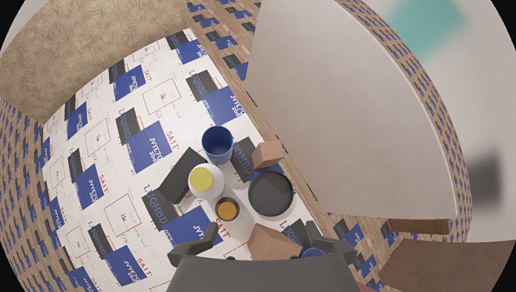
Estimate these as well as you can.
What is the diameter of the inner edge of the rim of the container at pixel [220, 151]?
0.054 metres.
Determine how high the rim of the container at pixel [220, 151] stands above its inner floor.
0.090 metres.
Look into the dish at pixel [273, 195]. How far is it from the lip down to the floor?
0.015 metres.
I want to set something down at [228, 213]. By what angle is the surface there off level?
0 deg.
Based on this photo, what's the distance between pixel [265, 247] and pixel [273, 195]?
0.157 metres.
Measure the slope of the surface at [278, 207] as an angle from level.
0 deg.
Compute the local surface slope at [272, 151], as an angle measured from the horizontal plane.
0 deg.
